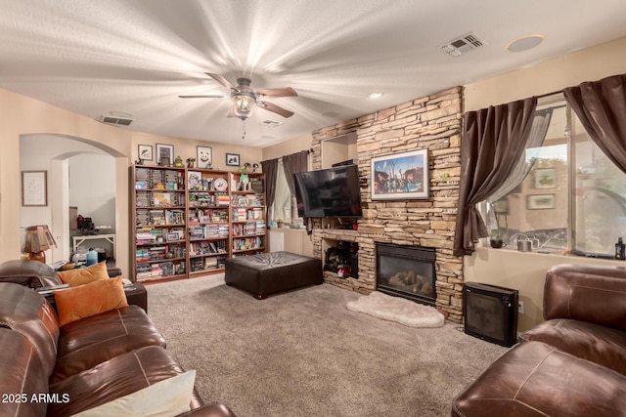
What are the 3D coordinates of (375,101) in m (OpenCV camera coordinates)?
(0.80, -1.38, 3.74)

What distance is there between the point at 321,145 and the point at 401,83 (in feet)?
7.01

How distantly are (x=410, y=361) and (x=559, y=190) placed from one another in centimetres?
215

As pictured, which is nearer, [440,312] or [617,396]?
[617,396]

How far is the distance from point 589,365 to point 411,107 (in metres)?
3.08

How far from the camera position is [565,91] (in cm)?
253

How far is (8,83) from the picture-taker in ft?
9.88

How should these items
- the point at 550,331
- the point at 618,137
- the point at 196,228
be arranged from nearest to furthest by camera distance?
the point at 550,331
the point at 618,137
the point at 196,228

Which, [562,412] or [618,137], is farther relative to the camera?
[618,137]

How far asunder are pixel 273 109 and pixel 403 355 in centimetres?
276

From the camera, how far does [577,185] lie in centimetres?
267

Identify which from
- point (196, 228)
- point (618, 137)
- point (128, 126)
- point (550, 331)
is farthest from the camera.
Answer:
point (196, 228)

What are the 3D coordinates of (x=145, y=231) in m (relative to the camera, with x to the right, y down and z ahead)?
(-3.00, 0.42, 5.20)

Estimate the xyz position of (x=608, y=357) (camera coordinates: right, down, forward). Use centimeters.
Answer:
(169, 86, 166)

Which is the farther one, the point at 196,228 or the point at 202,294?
the point at 196,228

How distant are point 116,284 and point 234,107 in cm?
199

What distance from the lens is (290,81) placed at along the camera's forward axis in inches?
121

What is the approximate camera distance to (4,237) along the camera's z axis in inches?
123

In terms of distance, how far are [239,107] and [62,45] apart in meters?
1.42

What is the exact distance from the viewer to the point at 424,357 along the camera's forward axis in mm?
2541

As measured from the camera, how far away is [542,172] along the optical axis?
113 inches

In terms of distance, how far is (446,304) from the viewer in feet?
11.3

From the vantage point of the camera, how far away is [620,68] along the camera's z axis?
236cm
